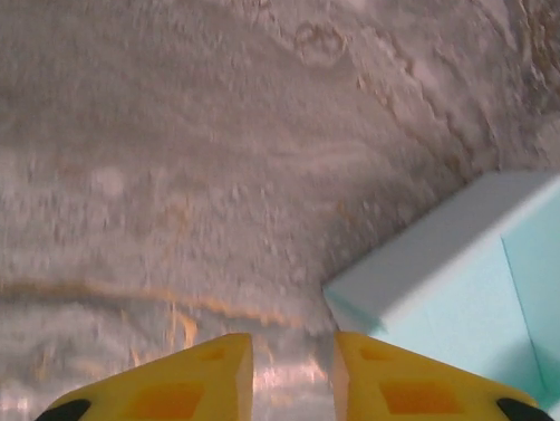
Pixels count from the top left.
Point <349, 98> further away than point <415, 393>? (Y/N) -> Y.
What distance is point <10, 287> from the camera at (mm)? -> 143 millimeters.
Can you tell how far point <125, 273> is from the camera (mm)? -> 156 millimeters.
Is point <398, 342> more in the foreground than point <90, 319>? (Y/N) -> N.
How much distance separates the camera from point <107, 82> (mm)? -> 142 millimeters.
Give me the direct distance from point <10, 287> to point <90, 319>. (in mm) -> 28 millimeters.
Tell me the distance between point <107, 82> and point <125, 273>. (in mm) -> 66 millimeters.
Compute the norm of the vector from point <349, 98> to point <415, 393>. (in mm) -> 130 millimeters.
